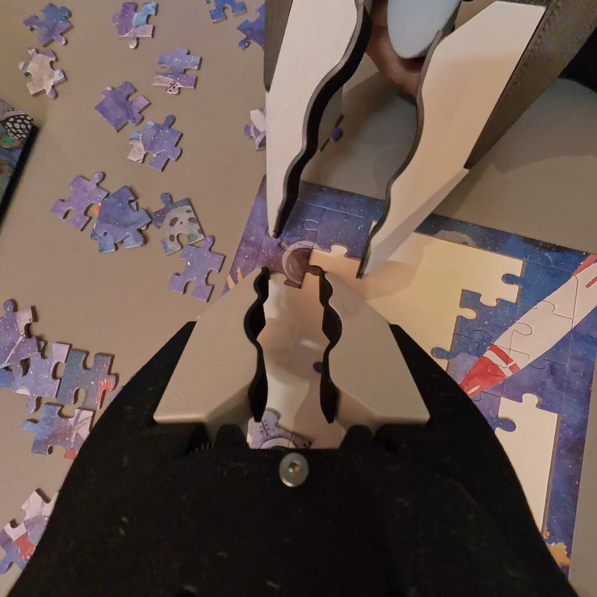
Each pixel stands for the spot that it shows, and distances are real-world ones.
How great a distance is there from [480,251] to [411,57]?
0.109m

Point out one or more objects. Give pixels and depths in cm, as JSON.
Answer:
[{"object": "puzzle tray", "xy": [446, 258], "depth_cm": 15.4}]

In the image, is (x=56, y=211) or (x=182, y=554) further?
(x=56, y=211)

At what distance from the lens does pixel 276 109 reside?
106 mm

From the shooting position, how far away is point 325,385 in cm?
8.0

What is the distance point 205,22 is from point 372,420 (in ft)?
0.937

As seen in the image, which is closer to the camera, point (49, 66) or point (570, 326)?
point (570, 326)

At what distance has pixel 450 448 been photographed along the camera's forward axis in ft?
0.188

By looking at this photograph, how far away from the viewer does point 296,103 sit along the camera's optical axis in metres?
0.102

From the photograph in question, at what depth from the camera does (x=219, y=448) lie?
5.8cm

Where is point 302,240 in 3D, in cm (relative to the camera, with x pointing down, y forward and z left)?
(-3.7, 16.0, -0.2)

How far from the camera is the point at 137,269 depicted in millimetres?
162

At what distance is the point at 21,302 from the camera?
0.162 m

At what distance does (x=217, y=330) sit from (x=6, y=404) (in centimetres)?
16.8

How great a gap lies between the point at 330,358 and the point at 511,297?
0.449 ft

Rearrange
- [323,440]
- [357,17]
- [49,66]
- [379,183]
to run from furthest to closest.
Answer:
1. [49,66]
2. [379,183]
3. [323,440]
4. [357,17]

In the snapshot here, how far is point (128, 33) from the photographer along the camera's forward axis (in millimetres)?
190

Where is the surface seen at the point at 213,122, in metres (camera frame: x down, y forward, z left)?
(-0.124, 0.177, 0.060)
